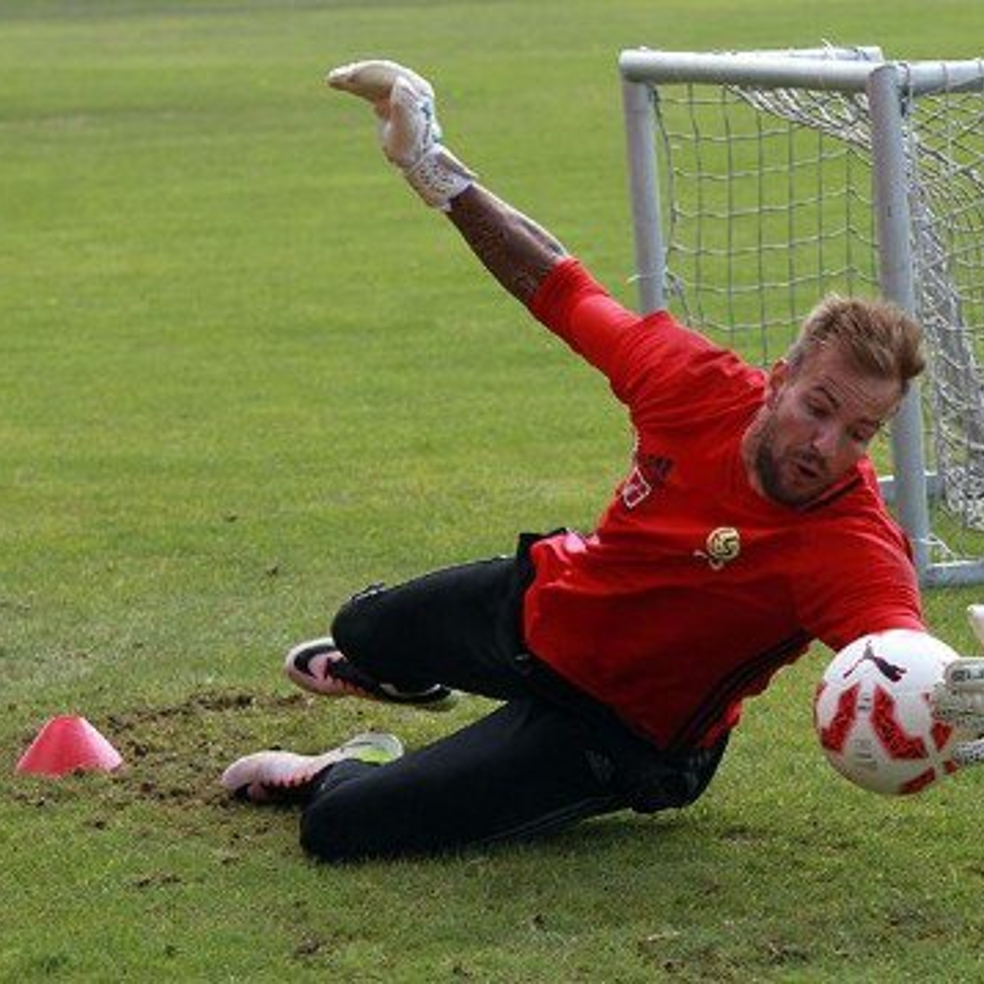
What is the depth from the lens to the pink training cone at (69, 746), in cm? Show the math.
Opposite edges: (15, 767), (122, 756)
Real size parallel to the image plane ~ 28.8 cm
Size in pixels = sqrt((122 - 15)**2 + (767 - 756)**2) = 108 px
Focal length ~ 5660 px
Distance = focal length * real size / size in pixels = 5660 * 28.8 / 108 = 1509.3 cm
